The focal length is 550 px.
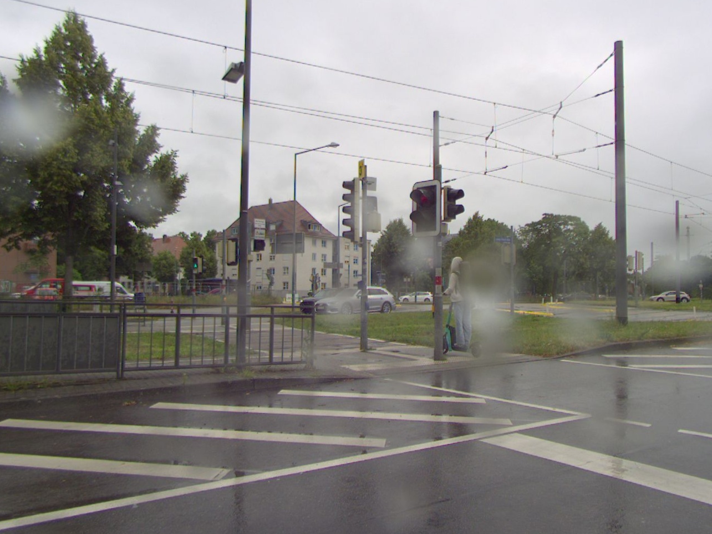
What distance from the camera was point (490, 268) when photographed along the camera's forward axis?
7839 cm

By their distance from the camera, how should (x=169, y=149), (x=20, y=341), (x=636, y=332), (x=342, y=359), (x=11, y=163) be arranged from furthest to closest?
(x=169, y=149)
(x=11, y=163)
(x=636, y=332)
(x=342, y=359)
(x=20, y=341)

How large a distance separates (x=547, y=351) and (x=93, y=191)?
23744 millimetres

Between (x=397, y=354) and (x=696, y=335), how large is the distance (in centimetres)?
803

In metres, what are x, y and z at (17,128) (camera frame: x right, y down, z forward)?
(-15.73, -6.16, 25.19)

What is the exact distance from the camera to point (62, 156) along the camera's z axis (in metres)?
23.7

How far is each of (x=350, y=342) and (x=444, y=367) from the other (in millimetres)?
2646

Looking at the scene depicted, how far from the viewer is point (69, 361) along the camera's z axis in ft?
22.1

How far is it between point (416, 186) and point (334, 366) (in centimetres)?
354

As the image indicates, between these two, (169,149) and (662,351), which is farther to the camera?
(169,149)

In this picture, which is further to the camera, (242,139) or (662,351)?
(662,351)

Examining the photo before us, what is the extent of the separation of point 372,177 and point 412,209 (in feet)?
9.87

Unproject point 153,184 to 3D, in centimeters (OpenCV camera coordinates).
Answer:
(-1070, -415, 2873)

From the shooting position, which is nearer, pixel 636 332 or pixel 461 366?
pixel 461 366

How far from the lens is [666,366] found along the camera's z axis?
913cm

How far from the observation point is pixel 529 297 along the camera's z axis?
7819cm

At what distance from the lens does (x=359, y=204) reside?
12258 mm

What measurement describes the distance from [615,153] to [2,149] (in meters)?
25.5

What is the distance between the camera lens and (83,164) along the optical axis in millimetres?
25739

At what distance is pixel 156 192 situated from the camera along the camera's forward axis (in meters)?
29.9

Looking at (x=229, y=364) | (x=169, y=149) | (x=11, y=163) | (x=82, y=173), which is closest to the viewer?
(x=229, y=364)

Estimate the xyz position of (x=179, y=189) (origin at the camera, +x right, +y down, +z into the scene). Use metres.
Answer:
(-9.76, -4.12, 30.09)

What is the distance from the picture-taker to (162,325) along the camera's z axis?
53.6ft
